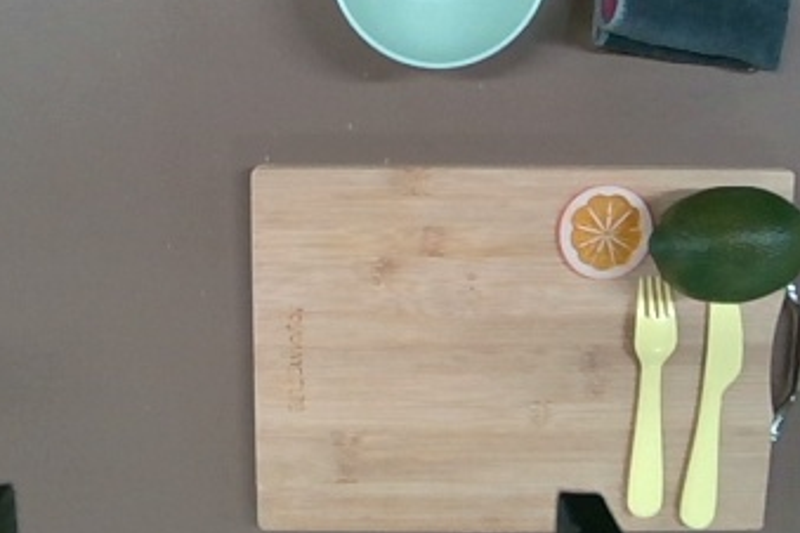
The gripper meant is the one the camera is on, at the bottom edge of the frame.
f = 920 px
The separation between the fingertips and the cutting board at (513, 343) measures 16.7 inches.
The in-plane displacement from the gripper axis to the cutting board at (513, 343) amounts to 4.5 inches to the right and 3.5 inches down.
